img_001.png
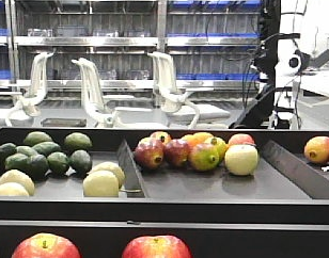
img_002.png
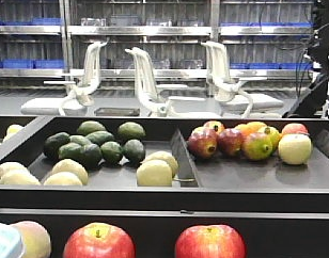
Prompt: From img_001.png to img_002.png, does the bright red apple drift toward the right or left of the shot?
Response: right

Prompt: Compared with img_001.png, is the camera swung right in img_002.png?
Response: no

